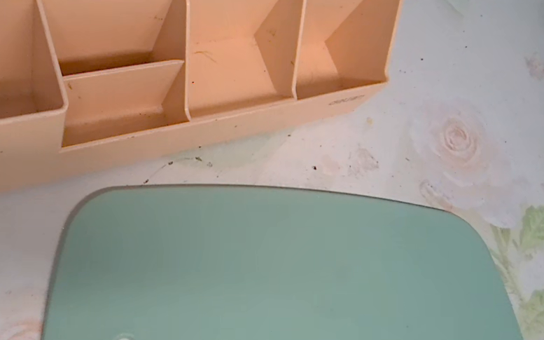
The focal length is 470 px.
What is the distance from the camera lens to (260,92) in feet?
1.081

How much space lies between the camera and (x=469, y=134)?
1.499 ft

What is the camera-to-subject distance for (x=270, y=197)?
345 millimetres

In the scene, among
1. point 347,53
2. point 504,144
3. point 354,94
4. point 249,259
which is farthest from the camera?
point 504,144

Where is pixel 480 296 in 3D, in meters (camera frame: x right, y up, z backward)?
(0.150, -0.088, -0.403)

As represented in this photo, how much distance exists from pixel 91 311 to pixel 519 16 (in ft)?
1.673

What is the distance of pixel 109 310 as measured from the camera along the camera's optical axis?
0.271 meters

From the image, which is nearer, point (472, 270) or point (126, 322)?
point (126, 322)

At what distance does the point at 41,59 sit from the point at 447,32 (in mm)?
392

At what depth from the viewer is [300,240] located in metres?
0.345

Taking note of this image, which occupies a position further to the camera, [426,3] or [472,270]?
[426,3]

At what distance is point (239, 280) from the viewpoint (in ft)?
1.033

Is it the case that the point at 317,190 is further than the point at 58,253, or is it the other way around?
the point at 317,190

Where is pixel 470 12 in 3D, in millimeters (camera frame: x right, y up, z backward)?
(190, 148, -518)

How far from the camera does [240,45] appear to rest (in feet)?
1.089

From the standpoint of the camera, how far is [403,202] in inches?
15.66

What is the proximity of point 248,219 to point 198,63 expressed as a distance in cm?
10.6

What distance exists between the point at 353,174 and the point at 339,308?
0.096 metres

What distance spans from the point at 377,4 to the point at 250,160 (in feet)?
0.450

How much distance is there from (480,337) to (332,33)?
23.8 cm

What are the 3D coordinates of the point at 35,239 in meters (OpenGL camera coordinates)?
(-0.143, -0.040, -0.262)

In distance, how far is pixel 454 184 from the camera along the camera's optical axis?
430mm

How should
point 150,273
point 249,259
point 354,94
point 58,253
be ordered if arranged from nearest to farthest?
1. point 58,253
2. point 150,273
3. point 249,259
4. point 354,94
